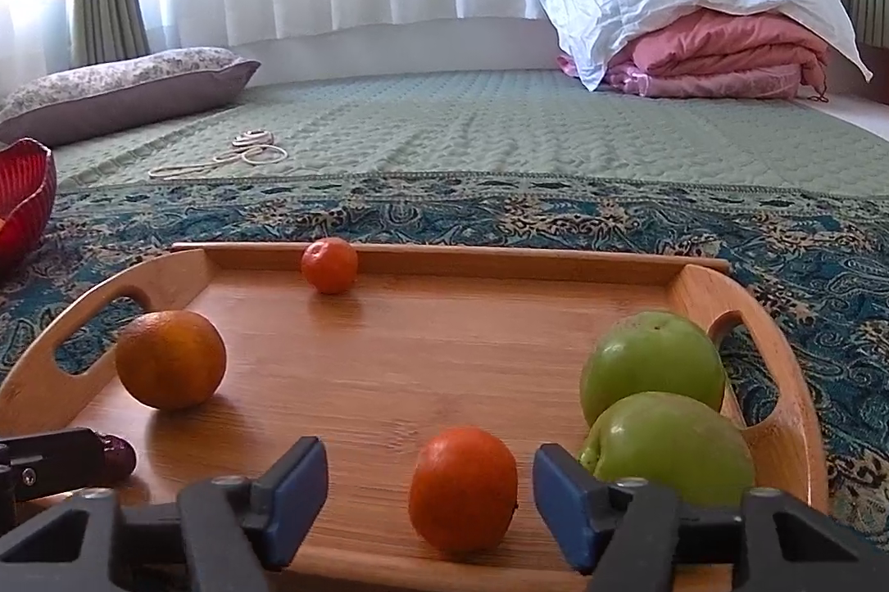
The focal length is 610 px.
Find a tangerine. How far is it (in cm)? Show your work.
Pixel: (464, 477)
Endpoints: (410, 490), (516, 490)
Apparent size = 516 - 410 = 106 px
True size ≈ 3.4 cm
Distance from the camera = focal length × true size / apparent size = 610 × 3.4 / 106 = 19.6 cm
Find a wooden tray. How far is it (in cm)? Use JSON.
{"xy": [441, 337], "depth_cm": 32.1}
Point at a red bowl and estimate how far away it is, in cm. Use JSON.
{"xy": [18, 178], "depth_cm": 53.3}
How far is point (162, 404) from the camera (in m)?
0.25
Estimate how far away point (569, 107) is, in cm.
103.5
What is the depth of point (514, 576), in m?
0.16
